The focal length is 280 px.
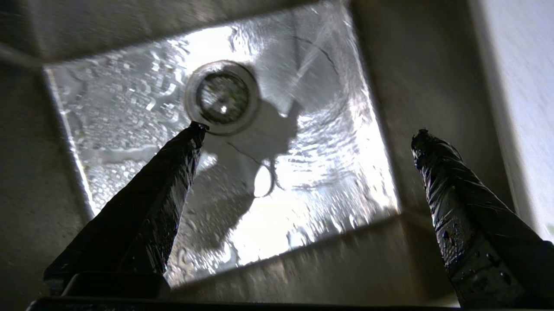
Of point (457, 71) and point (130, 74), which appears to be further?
point (130, 74)

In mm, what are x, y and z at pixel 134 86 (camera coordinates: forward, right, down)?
(419, -224, -114)

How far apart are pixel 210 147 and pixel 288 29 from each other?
0.724ft

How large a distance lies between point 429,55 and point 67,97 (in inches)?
19.46

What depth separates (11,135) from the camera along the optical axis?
0.338 metres

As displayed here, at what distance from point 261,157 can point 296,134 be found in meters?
0.067

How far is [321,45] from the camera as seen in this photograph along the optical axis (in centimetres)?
44.0

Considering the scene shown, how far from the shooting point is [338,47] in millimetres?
441

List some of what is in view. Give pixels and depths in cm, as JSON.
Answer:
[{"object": "steel sink", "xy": [129, 108], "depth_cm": 41.9}]

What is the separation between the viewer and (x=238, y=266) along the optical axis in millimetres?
438

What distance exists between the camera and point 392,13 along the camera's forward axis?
34.9 cm

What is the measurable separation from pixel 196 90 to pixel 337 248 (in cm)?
32.9

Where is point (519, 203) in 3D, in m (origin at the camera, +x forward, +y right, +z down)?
(0.260, 0.219, 0.039)

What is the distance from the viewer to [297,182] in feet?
1.455

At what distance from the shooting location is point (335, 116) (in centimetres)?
44.3

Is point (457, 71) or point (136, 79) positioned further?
point (136, 79)

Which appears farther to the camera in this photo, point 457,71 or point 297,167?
point 297,167

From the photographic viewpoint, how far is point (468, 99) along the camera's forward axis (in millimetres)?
286
